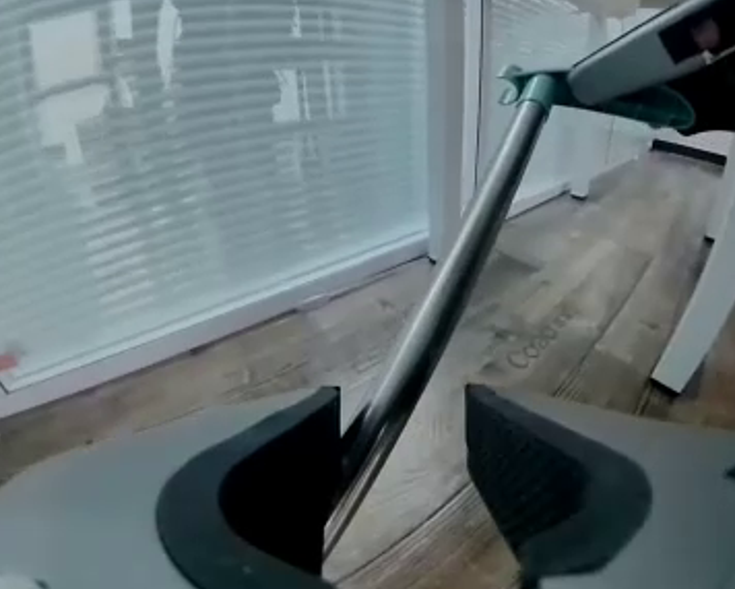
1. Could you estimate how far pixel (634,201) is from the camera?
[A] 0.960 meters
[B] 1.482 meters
A
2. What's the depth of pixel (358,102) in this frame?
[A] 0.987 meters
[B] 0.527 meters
B
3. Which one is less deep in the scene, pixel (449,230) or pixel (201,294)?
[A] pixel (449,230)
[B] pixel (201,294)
B
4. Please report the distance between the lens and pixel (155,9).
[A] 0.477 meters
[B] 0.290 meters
B
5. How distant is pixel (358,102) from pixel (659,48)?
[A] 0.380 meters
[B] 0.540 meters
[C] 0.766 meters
B
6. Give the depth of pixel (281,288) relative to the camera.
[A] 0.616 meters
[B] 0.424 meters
A
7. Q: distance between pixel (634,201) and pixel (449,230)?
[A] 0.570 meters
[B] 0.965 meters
B
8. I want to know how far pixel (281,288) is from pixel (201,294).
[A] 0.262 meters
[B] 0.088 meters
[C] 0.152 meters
C
